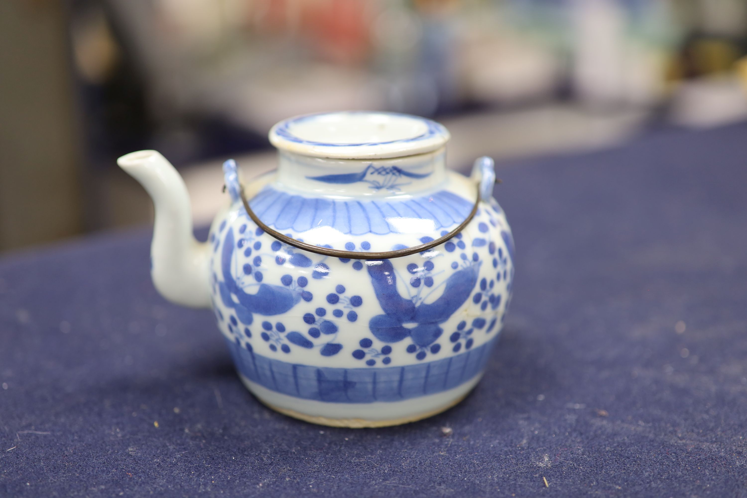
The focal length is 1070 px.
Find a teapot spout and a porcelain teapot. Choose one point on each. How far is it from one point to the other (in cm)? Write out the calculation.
Teapot spout: pixel (172, 232), depth ≈ 46.9 cm
Porcelain teapot: pixel (344, 267), depth ≈ 43.4 cm
Offset across the image ≈ 7.8 cm
Depth offset = 46.9 − 43.4 = 3.5 cm
Distance = √(offset across the image² + depth offset²) = √(7.8² + 3.5²) = 8.5 cm
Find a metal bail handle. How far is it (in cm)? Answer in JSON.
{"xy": [352, 252], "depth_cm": 43.2}
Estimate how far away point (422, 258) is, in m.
0.44
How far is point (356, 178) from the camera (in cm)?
44.9
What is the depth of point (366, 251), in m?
0.43
